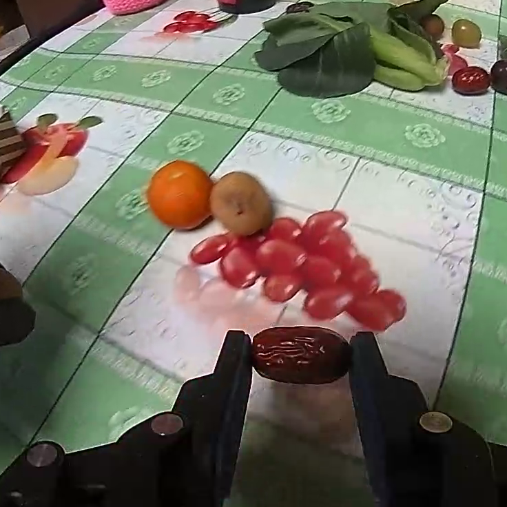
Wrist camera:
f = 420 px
In the real world, how wide is the brown round fruit @ x=238, y=200 (inches)? Round it. approximately 1 inch
Please tell me the depth of the brown round fruit @ x=238, y=200 as seen from the camera. Use inches. Round it. approximately 7 inches
